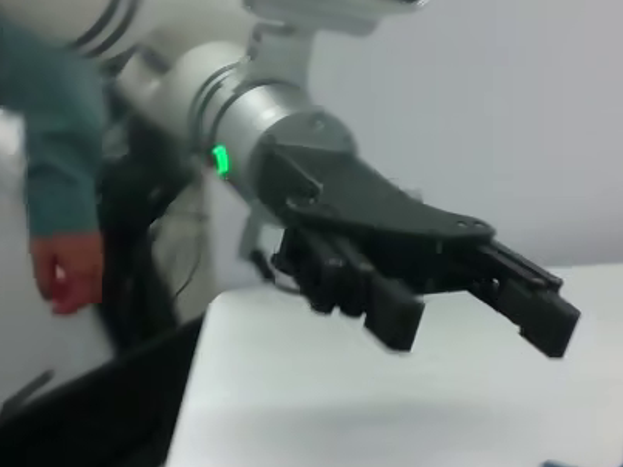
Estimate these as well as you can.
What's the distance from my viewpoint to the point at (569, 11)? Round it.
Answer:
about 31 inches
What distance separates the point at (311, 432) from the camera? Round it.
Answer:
about 21 inches
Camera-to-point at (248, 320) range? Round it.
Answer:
about 28 inches
